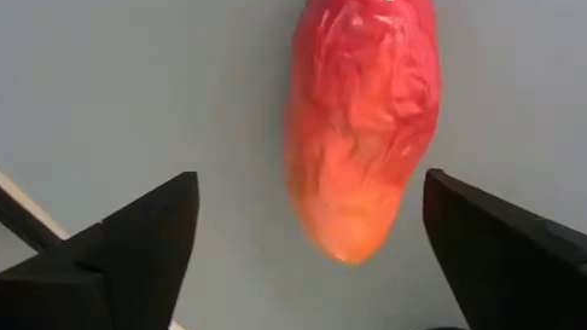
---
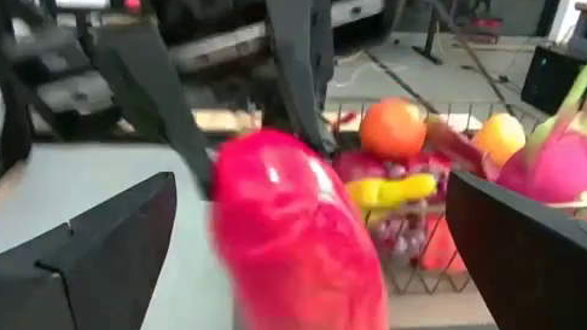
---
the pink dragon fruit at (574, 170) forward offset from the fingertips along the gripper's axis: 18.7 centimetres.
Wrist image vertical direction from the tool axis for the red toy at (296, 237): Down.
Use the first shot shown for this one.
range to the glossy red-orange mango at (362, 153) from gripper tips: 4.0 centimetres.
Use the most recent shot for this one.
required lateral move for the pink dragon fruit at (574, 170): Right.
